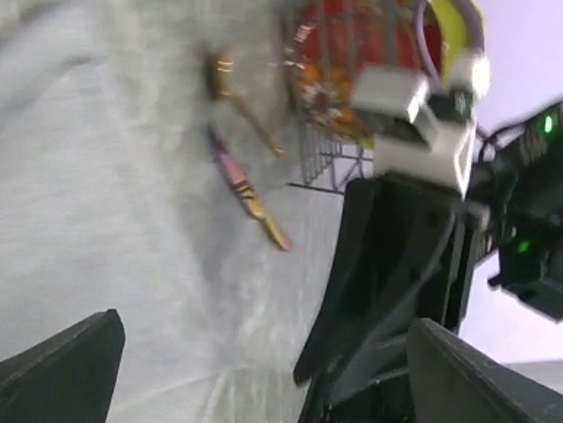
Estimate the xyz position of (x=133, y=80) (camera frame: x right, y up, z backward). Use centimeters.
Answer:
(-7.8, 6.8, -30.6)

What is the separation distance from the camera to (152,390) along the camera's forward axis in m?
0.30

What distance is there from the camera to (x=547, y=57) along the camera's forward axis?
0.77 meters

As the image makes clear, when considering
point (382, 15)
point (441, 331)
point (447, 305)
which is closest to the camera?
point (441, 331)

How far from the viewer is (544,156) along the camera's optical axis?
333mm

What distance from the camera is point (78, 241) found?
252mm

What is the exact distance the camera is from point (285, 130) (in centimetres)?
59.1

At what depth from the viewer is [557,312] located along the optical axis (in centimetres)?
40.5

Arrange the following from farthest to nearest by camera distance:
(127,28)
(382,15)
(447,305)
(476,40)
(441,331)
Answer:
(476,40) > (382,15) > (447,305) > (127,28) > (441,331)

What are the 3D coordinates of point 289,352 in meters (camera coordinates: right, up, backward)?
(0.008, -0.146, -0.581)

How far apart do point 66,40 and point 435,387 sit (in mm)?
215

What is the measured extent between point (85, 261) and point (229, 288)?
0.597 feet

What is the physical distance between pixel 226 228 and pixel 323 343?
144 millimetres

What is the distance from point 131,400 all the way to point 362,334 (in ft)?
0.41

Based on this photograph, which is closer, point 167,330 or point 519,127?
point 167,330

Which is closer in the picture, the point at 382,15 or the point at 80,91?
the point at 80,91

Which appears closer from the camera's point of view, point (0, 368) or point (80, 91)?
point (0, 368)

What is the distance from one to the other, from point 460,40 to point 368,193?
34.7 cm

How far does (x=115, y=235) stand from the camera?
0.28m

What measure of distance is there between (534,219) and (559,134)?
0.208 feet

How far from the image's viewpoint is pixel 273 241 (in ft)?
1.77

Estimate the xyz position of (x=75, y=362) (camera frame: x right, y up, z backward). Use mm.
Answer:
(-43, -31, -116)

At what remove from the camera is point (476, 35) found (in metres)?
0.60
